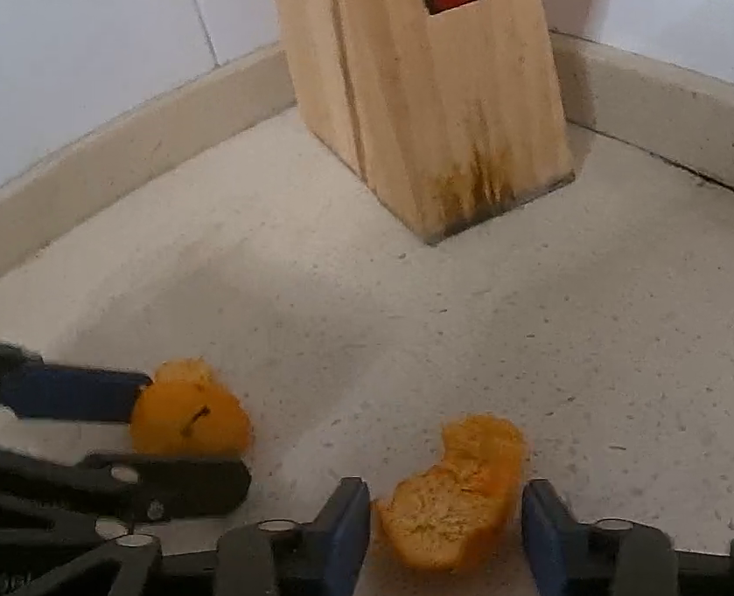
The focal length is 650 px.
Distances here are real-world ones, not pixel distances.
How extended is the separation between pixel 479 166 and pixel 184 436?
150 millimetres

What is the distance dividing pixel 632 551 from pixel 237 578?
0.055 m

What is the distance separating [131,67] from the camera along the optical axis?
0.351 m

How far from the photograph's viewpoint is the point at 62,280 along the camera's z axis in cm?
31.5

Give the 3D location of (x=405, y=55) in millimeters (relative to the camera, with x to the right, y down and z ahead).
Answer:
(12, -87, 222)

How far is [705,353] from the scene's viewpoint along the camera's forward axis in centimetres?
18.6

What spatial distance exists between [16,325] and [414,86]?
0.224 meters

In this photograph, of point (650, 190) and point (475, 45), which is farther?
point (650, 190)

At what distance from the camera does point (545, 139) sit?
25.7 cm

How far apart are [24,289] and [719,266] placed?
0.332 m

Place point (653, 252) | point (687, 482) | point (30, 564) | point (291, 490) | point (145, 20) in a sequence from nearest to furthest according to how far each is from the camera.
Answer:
point (30, 564)
point (687, 482)
point (291, 490)
point (653, 252)
point (145, 20)

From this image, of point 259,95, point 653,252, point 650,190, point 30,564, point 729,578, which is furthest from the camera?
point 259,95

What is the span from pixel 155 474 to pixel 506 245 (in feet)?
0.512

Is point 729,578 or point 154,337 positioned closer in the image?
point 729,578

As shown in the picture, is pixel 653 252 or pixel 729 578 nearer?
pixel 729 578

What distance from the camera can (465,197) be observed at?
0.837ft

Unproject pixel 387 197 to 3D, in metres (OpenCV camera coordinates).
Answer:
(0.008, -0.043, 0.278)

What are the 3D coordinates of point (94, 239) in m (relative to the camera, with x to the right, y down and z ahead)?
(-0.151, -0.034, 0.339)

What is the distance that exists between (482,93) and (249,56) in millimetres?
200

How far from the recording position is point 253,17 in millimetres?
376

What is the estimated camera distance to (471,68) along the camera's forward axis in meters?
0.232

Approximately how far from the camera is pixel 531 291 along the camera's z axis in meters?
0.227

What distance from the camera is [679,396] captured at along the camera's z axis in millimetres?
177
